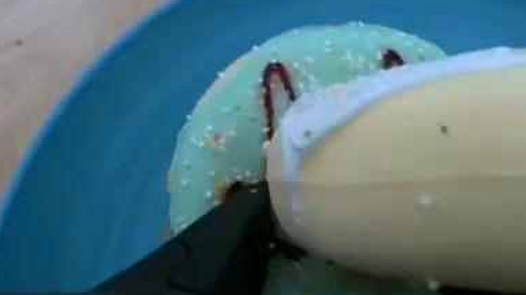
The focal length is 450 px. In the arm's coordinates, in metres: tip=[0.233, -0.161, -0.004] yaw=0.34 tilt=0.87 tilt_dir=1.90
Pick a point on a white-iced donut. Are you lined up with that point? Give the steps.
White-iced donut: at (511, 165)
Where the gripper would land if lowered straight down: (348, 192)
Offset right in the picture: about 0.015 m
Offset up in the picture: about -0.016 m (measured parallel to the ground, though from here the point appears above the landing spot)
Picture right, in the arm's axes = (cos(yaw), sin(yaw)) = (cos(0.34), sin(0.34)) = (0.943, 0.333)
Picture up, in the arm's axes = (-sin(yaw), cos(yaw)) = (-0.333, 0.943)
Move = offset right * picture right + offset up * picture up = 0.015 * (0.943, 0.333) + (-0.016) * (-0.333, 0.943) = (0.019, -0.010) m
Goal = tip + move = (0.233, -0.161) + (0.019, -0.010) = (0.252, -0.171) m
Distance to move = sqrt(0.019^2 + (-0.010)^2) = 0.021 m
Lined up (within 0.02 m)? 0.021 >= 0.02, so no
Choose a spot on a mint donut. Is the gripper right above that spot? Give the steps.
Mint donut: at (262, 123)
Where the gripper would land if lowered straight down: (348, 192)
Offset right in the picture: about -0.020 m
Offset up in the picture: about 0.010 m
Picture right, in the arm's axes = (cos(yaw), sin(yaw)) = (cos(0.34), sin(0.34)) = (0.943, 0.333)
Picture up, in the arm's axes = (-sin(yaw), cos(yaw)) = (-0.333, 0.943)
Move = offset right * picture right + offset up * picture up = -0.020 * (0.943, 0.333) + 0.010 * (-0.333, 0.943) = (-0.022, 0.003) m
Goal = tip + move = (0.233, -0.161) + (-0.022, 0.003) = (0.211, -0.158) m
Distance to move = sqrt((-0.022)^2 + 0.003^2) = 0.022 m
Lined up (within 0.02 m)? 0.022 >= 0.02, so no
